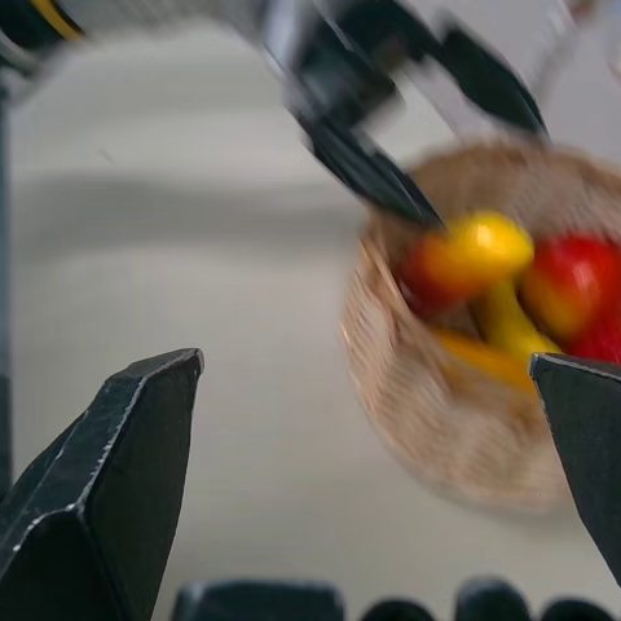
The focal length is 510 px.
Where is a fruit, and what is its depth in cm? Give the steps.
Location: (580, 281)
Endpoints: (559, 238), (595, 324)
Size in the image = √((595 − 559)² + (324 − 238)²) = 93 px
True size ≈ 5.7 cm
Depth = focal length × true size / size in the image = 510 × 5.7 / 93 = 31.3 cm
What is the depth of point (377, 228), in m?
0.249
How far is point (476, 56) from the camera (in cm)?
25.0
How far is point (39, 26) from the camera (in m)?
0.279
